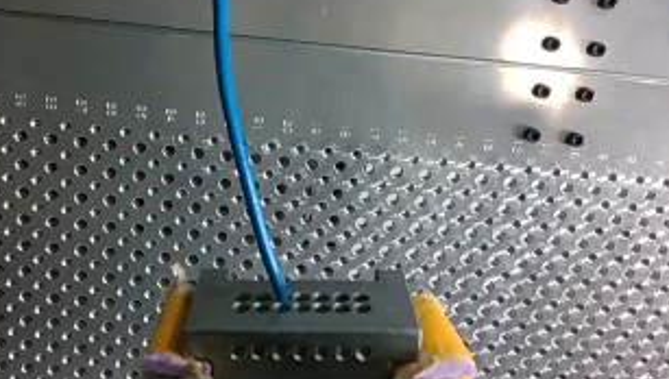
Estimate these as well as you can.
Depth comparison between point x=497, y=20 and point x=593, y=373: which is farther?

point x=593, y=373

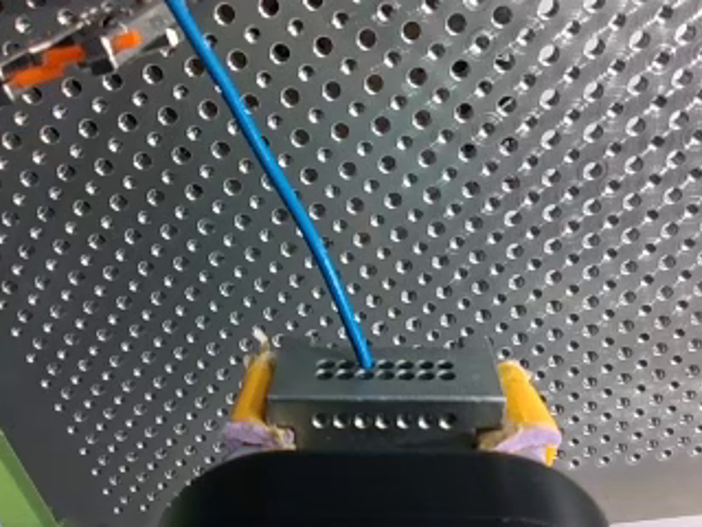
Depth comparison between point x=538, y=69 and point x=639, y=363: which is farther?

point x=639, y=363

